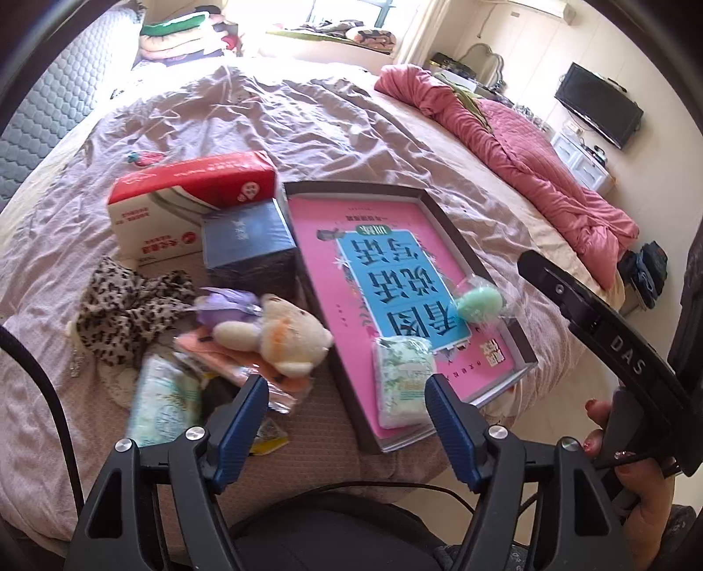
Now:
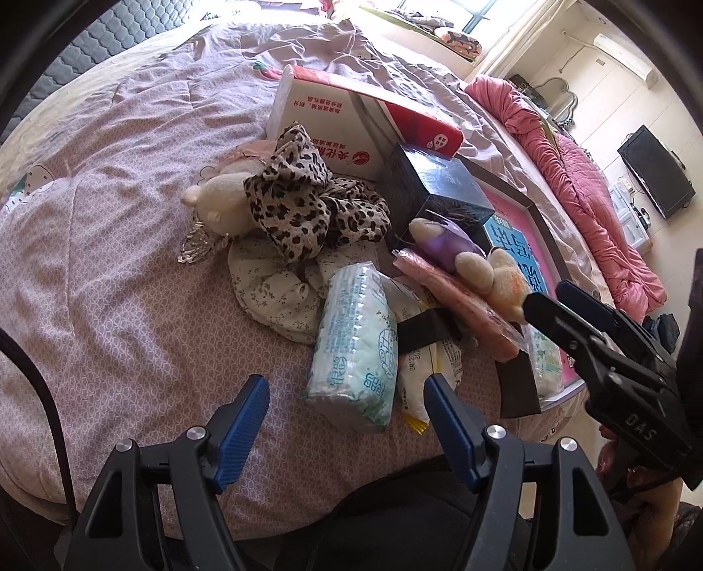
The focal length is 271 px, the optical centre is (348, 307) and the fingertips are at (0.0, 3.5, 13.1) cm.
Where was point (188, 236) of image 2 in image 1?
[73, 358]
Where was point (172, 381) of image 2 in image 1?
[87, 449]
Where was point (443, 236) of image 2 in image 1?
[202, 315]
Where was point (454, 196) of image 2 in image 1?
[237, 257]
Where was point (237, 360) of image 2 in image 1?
[114, 432]
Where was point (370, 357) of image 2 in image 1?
[148, 429]
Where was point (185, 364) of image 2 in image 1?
[90, 438]
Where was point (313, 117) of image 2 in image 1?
[134, 227]
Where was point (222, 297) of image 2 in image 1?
[102, 391]
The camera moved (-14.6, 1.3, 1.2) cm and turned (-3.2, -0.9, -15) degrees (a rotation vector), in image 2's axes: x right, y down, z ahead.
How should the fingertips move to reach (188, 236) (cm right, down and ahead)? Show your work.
Match in image 1: (73, 358)
Lens distortion: too large to triangulate
Estimated depth ≈ 12.6 cm
Right of the camera ≈ -8.8 cm
Down from the camera ≈ -3.9 cm
Offset = (right, down, depth) − fingertips = (-8.8, -3.9, 12.6) − (0.0, 3.5, 13.1) = (-8.8, -7.4, -0.5) cm
Between the fingers? no
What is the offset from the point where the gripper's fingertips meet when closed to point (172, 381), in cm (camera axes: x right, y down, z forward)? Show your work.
Match in image 1: (87, 449)
Lens distortion: too large to triangulate
Estimated depth ≈ 11.1 cm
Right of the camera ≈ -8.8 cm
Down from the camera ≈ 3.7 cm
Offset = (right, down, depth) − fingertips = (-8.8, 3.7, 11.1) − (0.0, 3.5, 13.1) = (-8.8, 0.2, -2.0) cm
Between the fingers? no
